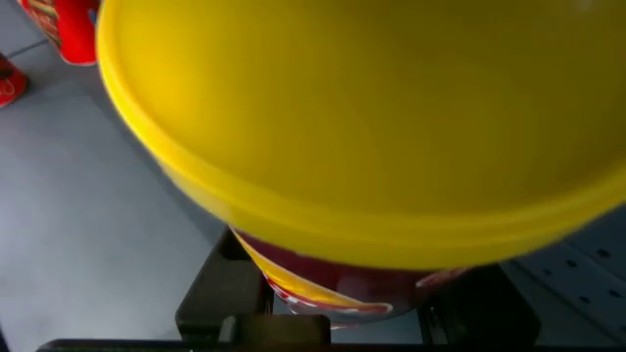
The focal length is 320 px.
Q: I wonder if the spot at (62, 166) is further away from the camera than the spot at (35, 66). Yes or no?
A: No.
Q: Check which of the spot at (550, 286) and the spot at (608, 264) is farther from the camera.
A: The spot at (550, 286).
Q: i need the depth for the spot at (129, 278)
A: 0.230 m.
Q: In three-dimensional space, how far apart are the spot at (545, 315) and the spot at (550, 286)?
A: 0.022 m.
